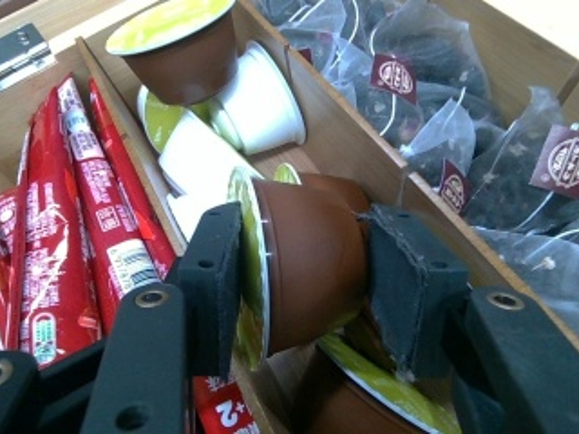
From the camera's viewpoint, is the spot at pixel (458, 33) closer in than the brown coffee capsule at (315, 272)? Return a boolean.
False
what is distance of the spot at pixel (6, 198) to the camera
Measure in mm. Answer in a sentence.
The camera sees the spot at pixel (6, 198) at a depth of 141 millimeters.
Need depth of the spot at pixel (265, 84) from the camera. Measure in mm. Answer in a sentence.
The spot at pixel (265, 84) sits 167 millimeters from the camera.
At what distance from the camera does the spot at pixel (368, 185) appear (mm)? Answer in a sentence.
Along the camera's viewing axis, the spot at pixel (368, 185) is 140 millimeters out.
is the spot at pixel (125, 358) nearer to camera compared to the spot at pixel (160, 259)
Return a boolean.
True
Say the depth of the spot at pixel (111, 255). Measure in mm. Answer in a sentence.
The z-distance from the camera to the spot at pixel (111, 255) is 121 millimeters.
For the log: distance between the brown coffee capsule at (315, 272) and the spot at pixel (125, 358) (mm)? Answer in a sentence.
Between the brown coffee capsule at (315, 272) and the spot at pixel (125, 358), the distance is 45 millimeters.
